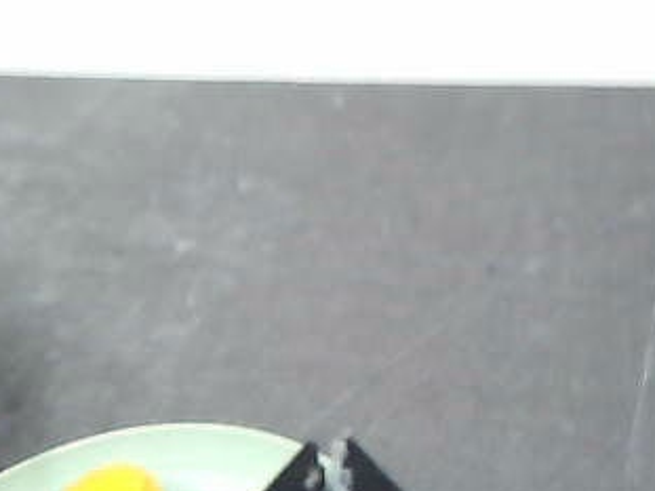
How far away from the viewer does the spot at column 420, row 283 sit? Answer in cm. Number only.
53.6

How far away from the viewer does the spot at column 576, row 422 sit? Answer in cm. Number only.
42.9

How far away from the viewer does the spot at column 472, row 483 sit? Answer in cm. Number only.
40.0

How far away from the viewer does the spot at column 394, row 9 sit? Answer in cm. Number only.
77.9

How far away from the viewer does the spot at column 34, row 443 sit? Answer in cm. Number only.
43.9

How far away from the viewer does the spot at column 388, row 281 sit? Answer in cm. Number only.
54.1

